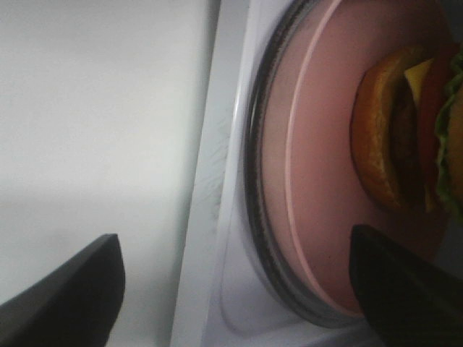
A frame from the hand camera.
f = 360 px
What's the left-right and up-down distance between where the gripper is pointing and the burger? Move 0.096 meters to the right and 0.024 meters up to align with the burger.
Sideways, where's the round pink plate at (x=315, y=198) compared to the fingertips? Best guess: 0.049 meters to the right.
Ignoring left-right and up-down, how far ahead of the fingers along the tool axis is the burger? Still 0.102 meters.
